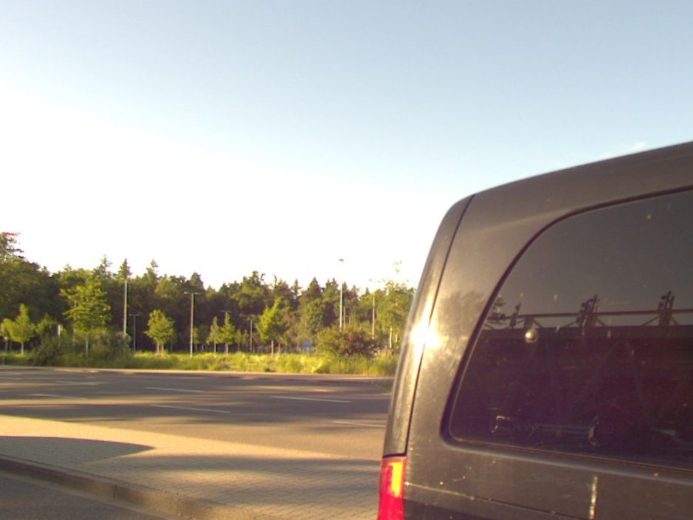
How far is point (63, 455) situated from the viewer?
858 centimetres

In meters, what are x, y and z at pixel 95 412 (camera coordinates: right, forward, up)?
(-5.57, 16.23, -3.30)

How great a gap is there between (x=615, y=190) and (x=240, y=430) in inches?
449

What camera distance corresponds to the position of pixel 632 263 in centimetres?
133

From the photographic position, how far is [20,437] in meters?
10.4

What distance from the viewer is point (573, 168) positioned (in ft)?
5.01

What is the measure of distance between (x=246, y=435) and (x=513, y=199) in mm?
10508

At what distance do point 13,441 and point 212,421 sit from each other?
4.49 m

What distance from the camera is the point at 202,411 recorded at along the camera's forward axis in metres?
16.2

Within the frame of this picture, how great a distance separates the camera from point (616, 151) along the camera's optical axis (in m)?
1.47

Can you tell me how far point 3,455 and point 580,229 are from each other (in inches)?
352

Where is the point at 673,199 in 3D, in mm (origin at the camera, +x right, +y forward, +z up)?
(606, 1366, 108)

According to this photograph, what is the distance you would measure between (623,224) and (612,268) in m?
0.09

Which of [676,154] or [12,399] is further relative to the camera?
[12,399]

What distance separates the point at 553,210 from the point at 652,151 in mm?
210

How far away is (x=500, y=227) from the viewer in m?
1.59

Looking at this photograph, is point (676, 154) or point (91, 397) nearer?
point (676, 154)

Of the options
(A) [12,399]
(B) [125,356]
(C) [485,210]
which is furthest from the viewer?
(B) [125,356]

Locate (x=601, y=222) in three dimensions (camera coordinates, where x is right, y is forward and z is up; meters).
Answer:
(0.50, 1.46, 0.07)

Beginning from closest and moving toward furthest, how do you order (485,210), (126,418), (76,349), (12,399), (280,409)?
(485,210) < (126,418) < (280,409) < (12,399) < (76,349)

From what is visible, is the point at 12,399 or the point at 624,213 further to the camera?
the point at 12,399

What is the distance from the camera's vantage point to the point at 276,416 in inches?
574

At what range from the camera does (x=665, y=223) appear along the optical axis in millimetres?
1339
